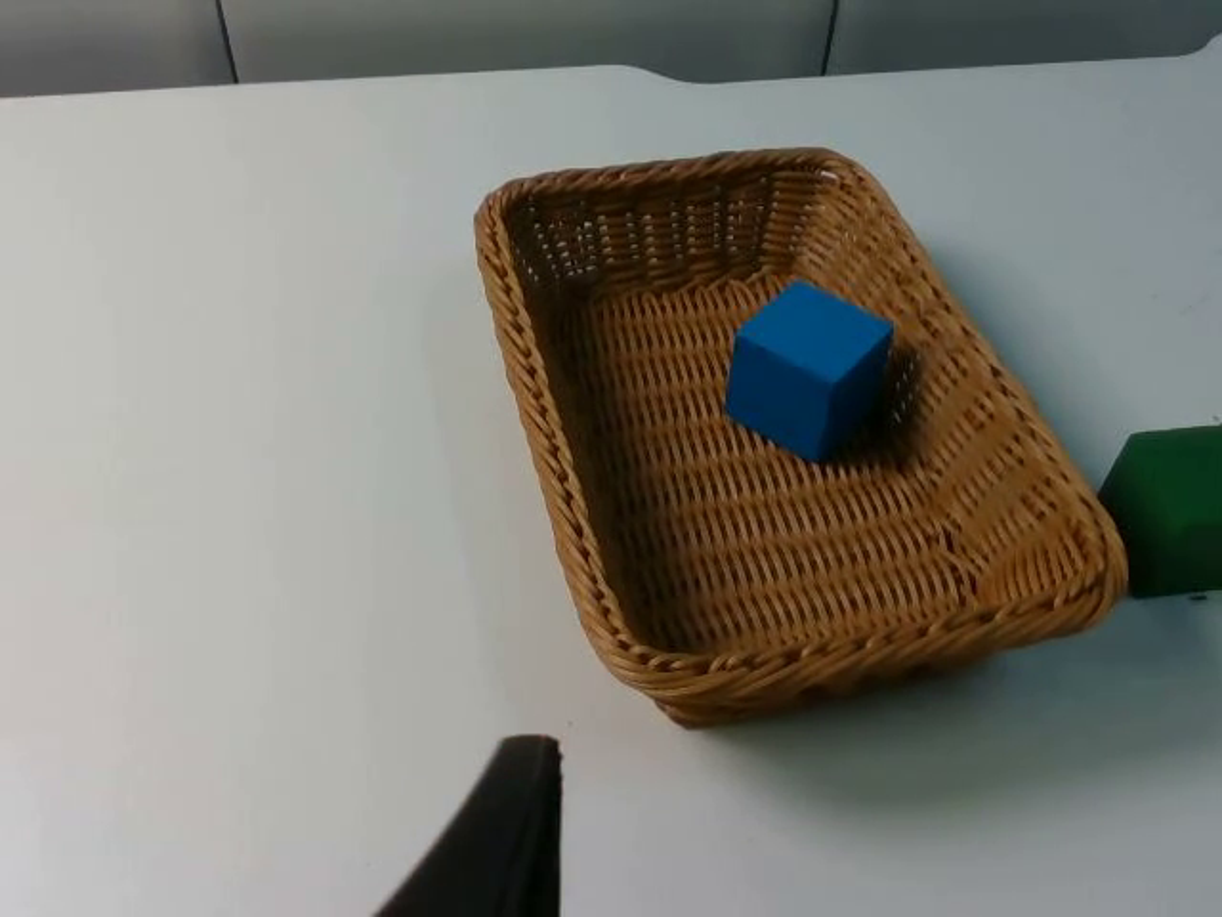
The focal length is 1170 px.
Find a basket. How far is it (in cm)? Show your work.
Location: (749, 581)
Edge pixels: (540, 477), (992, 350)
Size in the image = sqrt((992 - 540)^2 + (477 - 350)^2) = 470 px
Actual size ≈ 19.9 cm
Distance = focal length * actual size / size in the image = 1170 * 19.9 / 470 = 49.5 cm
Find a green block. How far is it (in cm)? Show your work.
Location: (1159, 495)
Edge pixels: (1160, 432), (1160, 595)
Size in the image = 595 - 432 = 163 px
Actual size ≈ 6.7 cm
Distance = focal length * actual size / size in the image = 1170 * 6.7 / 163 = 48.1 cm
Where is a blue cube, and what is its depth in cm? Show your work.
Location: (808, 363)
Edge pixels: (770, 439), (839, 300)
Size in the image = sqrt((839 - 770)^2 + (439 - 300)^2) = 155 px
Actual size ≈ 6.8 cm
Distance = focal length * actual size / size in the image = 1170 * 6.8 / 155 = 51.3 cm
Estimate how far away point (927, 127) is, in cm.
73.5
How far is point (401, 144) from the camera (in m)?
0.705
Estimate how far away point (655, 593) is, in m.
0.477
